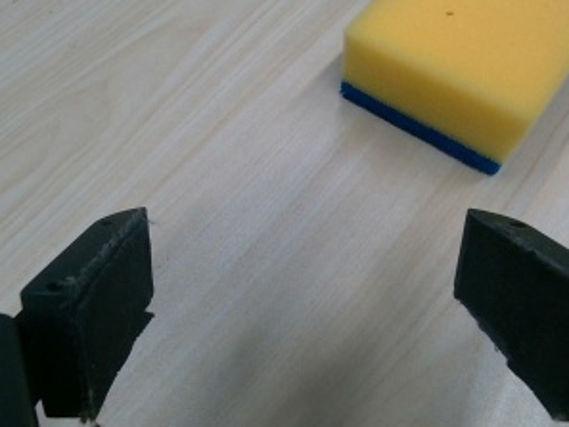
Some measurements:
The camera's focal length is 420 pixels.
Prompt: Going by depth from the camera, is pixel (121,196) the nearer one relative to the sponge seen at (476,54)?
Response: No

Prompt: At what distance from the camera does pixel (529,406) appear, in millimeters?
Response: 126 millimeters

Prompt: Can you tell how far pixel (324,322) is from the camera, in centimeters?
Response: 14.0 centimeters

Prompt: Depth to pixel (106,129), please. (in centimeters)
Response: 18.1 centimeters

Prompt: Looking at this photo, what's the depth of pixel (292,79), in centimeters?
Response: 18.4 centimeters

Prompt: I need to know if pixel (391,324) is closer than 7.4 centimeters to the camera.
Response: No

